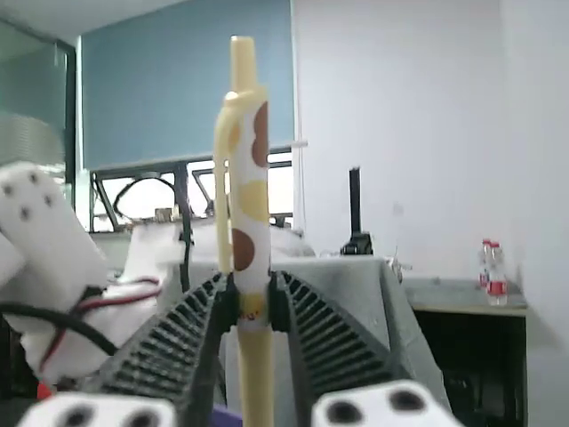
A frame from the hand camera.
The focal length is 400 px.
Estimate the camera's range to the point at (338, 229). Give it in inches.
84.3 in.
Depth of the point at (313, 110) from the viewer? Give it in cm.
222.9 cm.
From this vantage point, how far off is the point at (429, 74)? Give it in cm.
194.3 cm.
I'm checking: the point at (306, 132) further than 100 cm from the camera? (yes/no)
Yes.
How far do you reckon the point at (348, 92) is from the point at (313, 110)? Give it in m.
0.219 m.
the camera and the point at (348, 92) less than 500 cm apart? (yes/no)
Yes.
